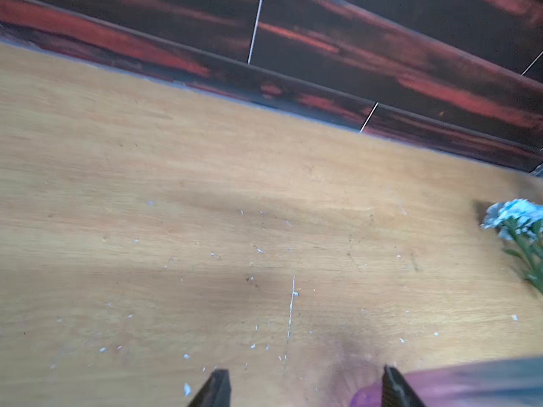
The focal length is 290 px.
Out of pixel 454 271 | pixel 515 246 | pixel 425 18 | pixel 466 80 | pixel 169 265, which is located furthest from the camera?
pixel 466 80

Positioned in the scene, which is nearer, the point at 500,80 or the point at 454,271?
the point at 454,271

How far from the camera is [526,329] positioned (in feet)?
1.049

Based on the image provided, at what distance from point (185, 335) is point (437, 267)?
303 mm

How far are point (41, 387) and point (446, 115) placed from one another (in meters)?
0.626

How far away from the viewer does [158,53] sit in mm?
406

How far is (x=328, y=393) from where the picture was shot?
0.222m

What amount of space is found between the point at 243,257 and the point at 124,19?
1.023 feet

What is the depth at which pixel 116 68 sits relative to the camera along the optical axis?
0.418 metres

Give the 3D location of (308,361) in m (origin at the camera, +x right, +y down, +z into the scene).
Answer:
(0.032, 0.125, 0.233)

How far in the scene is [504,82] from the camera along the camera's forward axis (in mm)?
473

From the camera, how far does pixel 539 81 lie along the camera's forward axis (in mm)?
477

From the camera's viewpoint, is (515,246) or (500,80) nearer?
(515,246)

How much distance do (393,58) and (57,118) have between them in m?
0.439

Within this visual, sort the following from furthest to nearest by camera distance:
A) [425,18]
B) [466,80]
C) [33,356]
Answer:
[466,80], [425,18], [33,356]

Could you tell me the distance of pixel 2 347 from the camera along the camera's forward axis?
19.6 centimetres

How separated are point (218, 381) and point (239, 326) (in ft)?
0.530

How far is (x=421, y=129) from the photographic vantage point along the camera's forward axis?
531mm

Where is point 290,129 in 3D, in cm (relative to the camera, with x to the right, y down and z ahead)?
(3.2, -10.5, 44.3)

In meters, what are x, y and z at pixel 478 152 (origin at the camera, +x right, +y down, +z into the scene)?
(0.448, -0.103, 0.585)

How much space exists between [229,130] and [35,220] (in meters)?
0.227

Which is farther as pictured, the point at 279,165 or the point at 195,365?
the point at 279,165

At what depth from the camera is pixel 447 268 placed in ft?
1.139
